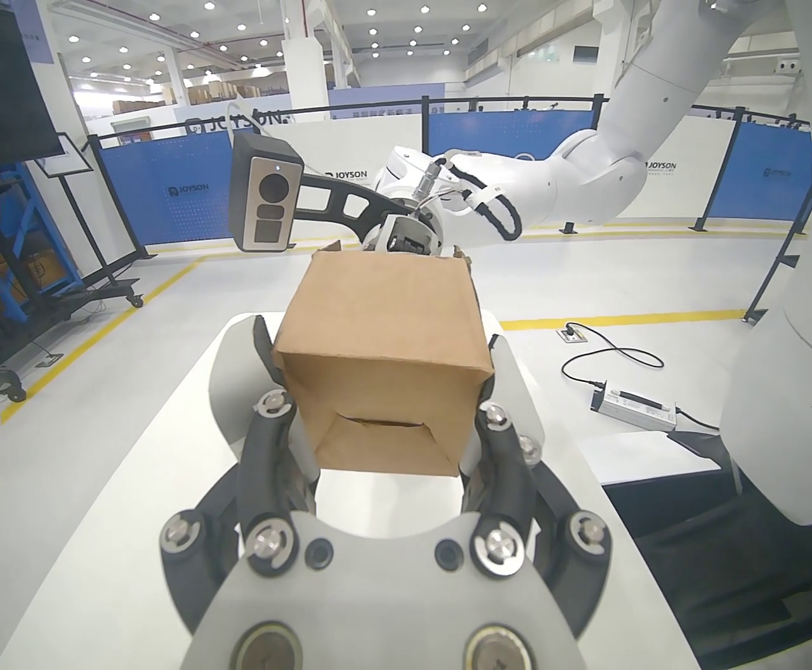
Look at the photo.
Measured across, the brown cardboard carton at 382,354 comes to 0.074 m.
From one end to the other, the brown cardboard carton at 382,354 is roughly 0.104 m.
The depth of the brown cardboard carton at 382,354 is 0.101 m.
